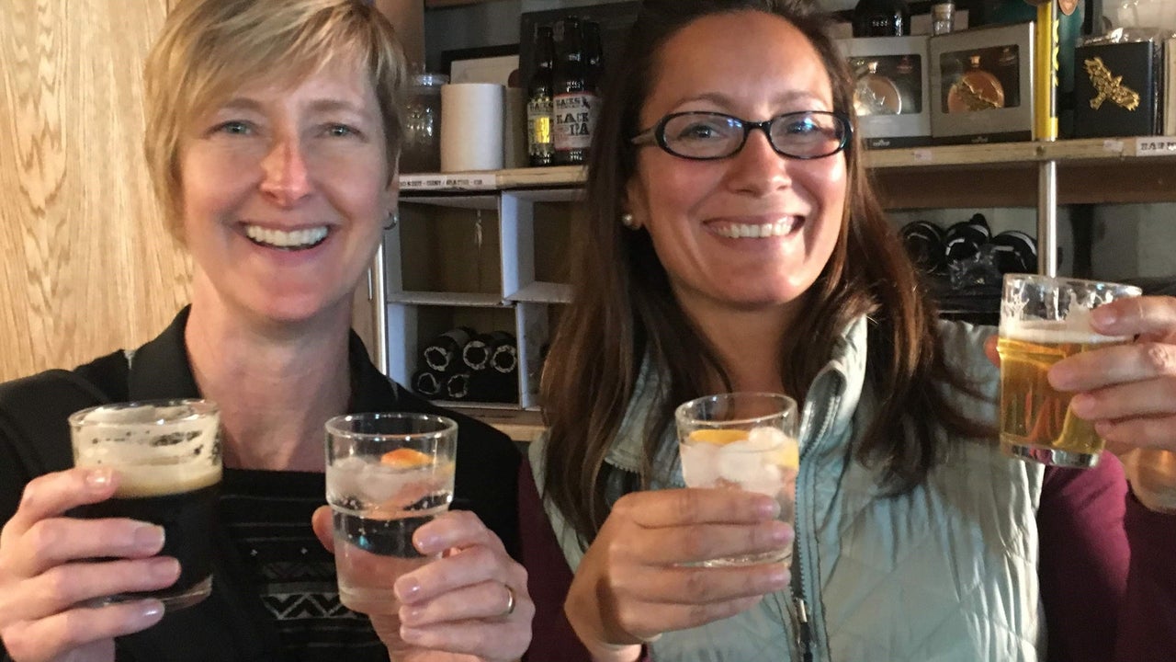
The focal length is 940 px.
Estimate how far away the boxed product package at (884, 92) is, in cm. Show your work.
Edges: (884, 37), (884, 148)
Actual span ≈ 31.2 cm
Span in the image = 148 − 37 = 111 px
Distance from the camera = focal length × actual span ÷ span in the image = 940 × 31.2 ÷ 111 = 264.2 cm
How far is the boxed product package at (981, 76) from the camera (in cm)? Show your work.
Edges: (982, 27), (982, 142)
Actual span ≈ 30.9 cm
Span in the image = 142 − 27 = 115 px
Distance from the camera = focal length × actual span ÷ span in the image = 940 × 30.9 ÷ 115 = 252.6 cm
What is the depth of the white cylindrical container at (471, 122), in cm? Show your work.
Edges: (471, 83), (471, 171)
Actual span ≈ 28.8 cm
Span in the image = 171 − 83 = 88 px
Distance from the camera = focal length × actual span ÷ span in the image = 940 × 28.8 ÷ 88 = 307.6 cm
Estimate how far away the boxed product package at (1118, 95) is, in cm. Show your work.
Edges: (1118, 42), (1118, 137)
Actual span ≈ 23.8 cm
Span in the image = 137 − 42 = 95 px
Distance from the camera = focal length × actual span ÷ span in the image = 940 × 23.8 ÷ 95 = 235.5 cm
